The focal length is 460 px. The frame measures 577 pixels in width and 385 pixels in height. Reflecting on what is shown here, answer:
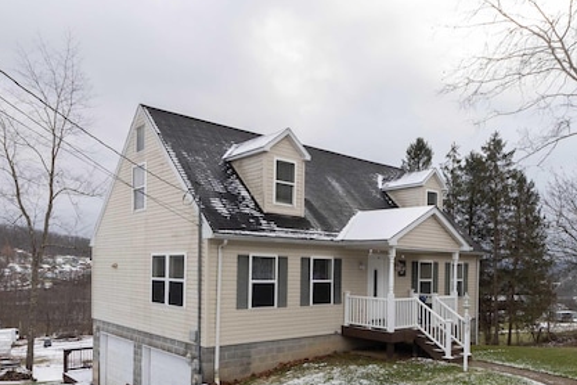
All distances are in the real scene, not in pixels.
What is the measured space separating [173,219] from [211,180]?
4.74ft

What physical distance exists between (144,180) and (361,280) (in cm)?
718

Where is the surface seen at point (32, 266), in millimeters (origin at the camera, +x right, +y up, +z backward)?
(-12404, -3684, -23279)

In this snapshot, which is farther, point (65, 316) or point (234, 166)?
point (65, 316)

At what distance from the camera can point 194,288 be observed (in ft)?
37.4

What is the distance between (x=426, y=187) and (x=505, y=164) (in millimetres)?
11168

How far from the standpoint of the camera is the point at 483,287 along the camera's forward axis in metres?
25.2

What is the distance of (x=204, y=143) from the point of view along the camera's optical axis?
14260mm

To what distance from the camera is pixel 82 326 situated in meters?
56.3

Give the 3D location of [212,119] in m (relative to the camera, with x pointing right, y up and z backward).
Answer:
(-2.49, 2.37, -15.85)

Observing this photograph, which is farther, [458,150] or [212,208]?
[458,150]

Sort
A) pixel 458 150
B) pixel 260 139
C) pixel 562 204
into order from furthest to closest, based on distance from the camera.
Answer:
1. pixel 458 150
2. pixel 562 204
3. pixel 260 139

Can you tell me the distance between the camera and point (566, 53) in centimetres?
1629

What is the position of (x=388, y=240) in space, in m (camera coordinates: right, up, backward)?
(2.68, -1.29, -12.05)

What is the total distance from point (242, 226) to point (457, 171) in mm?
19843

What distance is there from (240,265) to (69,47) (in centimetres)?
1687

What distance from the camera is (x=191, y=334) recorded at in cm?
1136

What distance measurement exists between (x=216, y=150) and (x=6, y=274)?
5727 centimetres

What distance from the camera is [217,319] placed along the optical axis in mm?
11066

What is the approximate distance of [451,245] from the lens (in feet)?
44.8

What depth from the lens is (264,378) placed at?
36.4ft

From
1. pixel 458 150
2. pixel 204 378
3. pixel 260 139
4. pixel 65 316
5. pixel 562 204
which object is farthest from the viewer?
pixel 65 316
